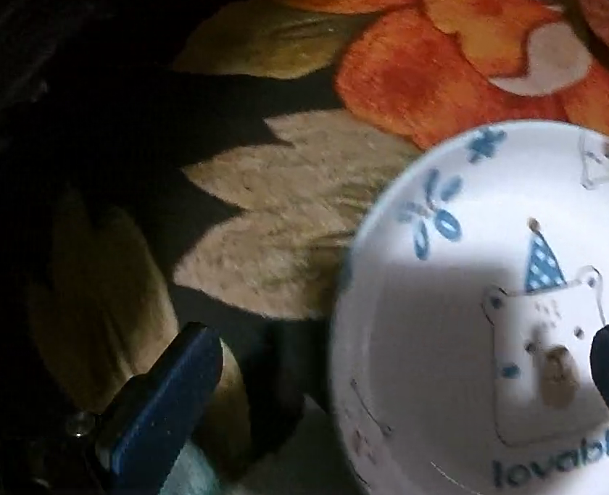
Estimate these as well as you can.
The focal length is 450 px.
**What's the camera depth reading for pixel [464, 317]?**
About 16.7 cm

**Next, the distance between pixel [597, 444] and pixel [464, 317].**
About 8.8 cm

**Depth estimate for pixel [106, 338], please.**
About 17.6 cm

